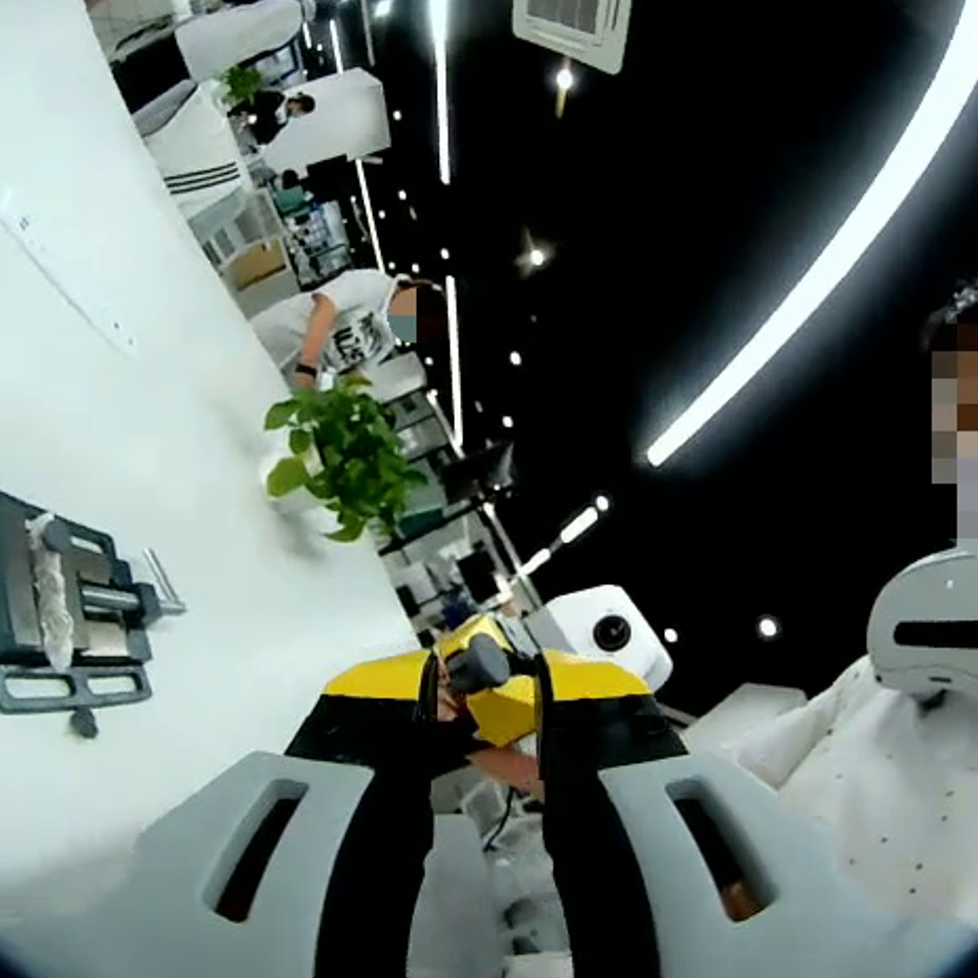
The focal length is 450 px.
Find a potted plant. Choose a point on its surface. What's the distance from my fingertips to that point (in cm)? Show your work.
Where the fingertips would meet: at (492, 674), depth ≈ 11.6 cm
Potted plant: at (343, 459), depth ≈ 78.1 cm
Forward = object depth − fingertip depth = 78.1 − 11.6 = 66.5 cm
Right of the fingertips ≈ -25.0 cm
Down from the fingertips ≈ -7.1 cm
Straight-line distance = √(forward² + right² + down²) = √(66.5² + (-25.0)² + (-7.1)²) = 71.4 cm
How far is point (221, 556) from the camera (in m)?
0.487
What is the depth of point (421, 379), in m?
5.641
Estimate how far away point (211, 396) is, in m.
0.676
